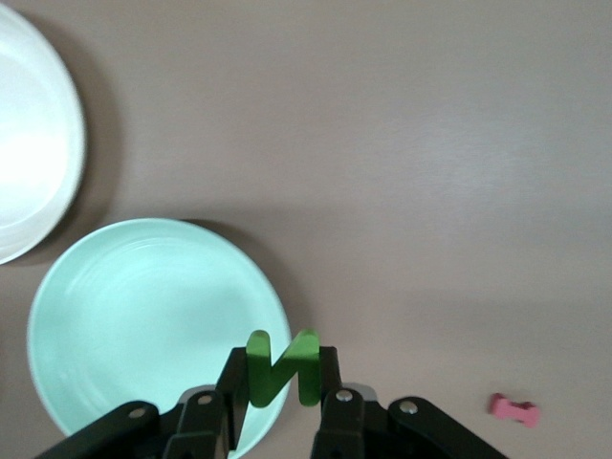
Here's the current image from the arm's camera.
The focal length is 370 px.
the mint green plate at x=125, y=316 camera depth ... 0.294 m
deeper of the surface at x=400, y=154 and the surface at x=259, y=341 ... the surface at x=400, y=154
camera range to the surface at x=494, y=246 ... 0.275 m
the surface at x=508, y=25 z distance from camera ... 0.260 m
3D distance between the mint green plate at x=125, y=316 and the surface at x=494, y=246 ... 0.292 m
